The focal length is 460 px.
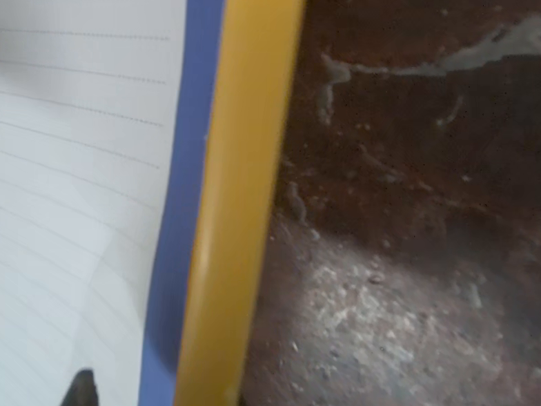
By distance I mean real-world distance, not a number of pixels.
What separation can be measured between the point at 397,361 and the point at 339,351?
1.4 centimetres

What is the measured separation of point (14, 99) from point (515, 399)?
0.476 ft

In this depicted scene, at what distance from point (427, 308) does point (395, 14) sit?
67 millimetres

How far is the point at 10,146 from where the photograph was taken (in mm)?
124

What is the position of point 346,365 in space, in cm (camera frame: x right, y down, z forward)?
(1.8, 4.0, 14.4)

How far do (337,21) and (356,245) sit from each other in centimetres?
5.3

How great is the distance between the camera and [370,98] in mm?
119

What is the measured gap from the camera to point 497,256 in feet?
0.41

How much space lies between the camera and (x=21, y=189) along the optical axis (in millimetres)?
128

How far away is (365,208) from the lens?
5.07 inches

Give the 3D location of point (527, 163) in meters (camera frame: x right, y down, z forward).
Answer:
(0.053, -0.009, 0.118)

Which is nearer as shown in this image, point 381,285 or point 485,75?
point 485,75

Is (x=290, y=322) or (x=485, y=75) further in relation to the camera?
(x=290, y=322)

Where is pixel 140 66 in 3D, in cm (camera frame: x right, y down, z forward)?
(-3.2, -3.1, 10.8)

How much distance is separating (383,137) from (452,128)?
0.56 inches

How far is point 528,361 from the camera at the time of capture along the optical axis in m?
0.13

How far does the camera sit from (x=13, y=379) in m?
0.16

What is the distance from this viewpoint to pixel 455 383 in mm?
139

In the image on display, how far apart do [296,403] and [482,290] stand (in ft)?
0.20

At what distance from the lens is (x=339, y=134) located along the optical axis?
0.406 feet
